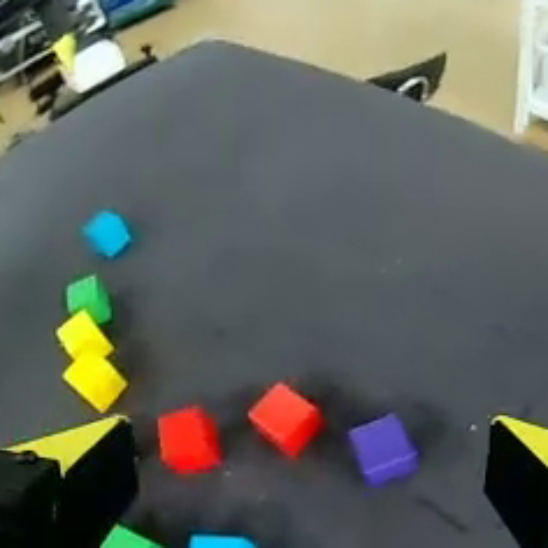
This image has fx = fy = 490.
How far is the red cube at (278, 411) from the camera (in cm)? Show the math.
Actual span ≈ 3.9 cm
Endpoints: (262, 397), (309, 438)
Span in pixels = √((309 − 262)² + (438 − 397)²) = 62 px
Depth = focal length × actual span ÷ span in pixels = 490 × 3.9 ÷ 62 = 30.8 cm
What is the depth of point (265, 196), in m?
0.476
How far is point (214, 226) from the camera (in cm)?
45.7
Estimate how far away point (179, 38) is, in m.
3.104
